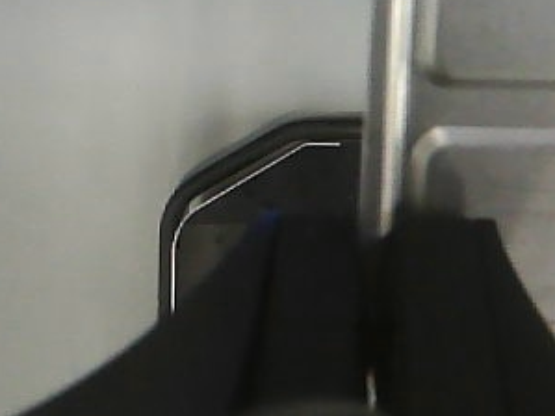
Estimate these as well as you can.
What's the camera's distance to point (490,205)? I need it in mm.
124 millimetres
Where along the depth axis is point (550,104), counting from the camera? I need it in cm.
11.9 centimetres
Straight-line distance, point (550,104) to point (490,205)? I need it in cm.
1.6 centimetres
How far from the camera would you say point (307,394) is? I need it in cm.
8.6 centimetres
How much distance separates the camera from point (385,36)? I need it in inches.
4.5 inches
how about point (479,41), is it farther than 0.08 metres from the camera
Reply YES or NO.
YES
